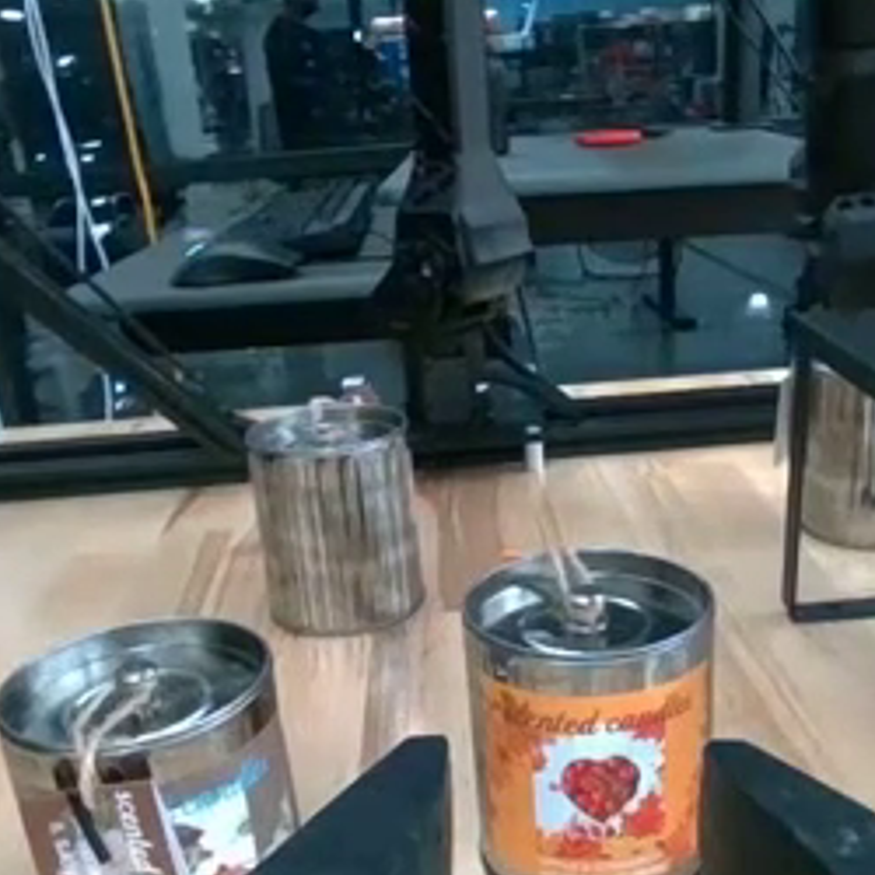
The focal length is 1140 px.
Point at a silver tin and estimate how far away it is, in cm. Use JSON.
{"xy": [330, 456], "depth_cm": 51.7}
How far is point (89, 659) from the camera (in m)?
0.330
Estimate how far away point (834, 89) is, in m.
0.523
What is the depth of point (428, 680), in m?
0.505
